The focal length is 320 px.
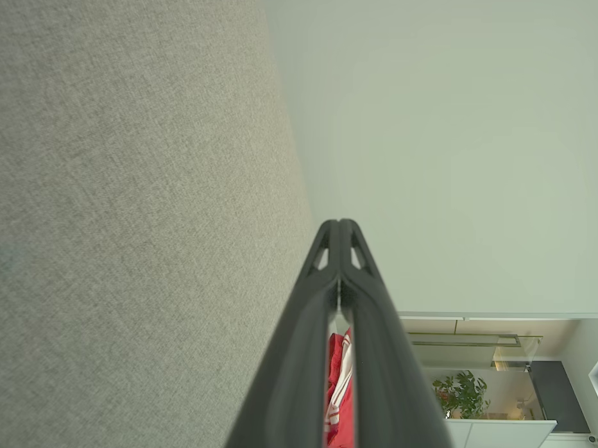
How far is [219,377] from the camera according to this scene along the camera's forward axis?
23.5 cm

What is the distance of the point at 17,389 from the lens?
0.120m

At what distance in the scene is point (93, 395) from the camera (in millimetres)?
145

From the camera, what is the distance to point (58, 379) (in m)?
0.134

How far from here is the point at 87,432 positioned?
0.141m

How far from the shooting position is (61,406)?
133mm

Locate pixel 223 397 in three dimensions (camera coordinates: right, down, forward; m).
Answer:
(-0.054, 0.127, 0.236)

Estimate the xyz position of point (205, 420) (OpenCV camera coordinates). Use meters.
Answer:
(-0.061, 0.129, 0.213)

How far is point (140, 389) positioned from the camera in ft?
0.550

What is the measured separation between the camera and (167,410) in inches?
7.17

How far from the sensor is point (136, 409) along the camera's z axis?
0.164m
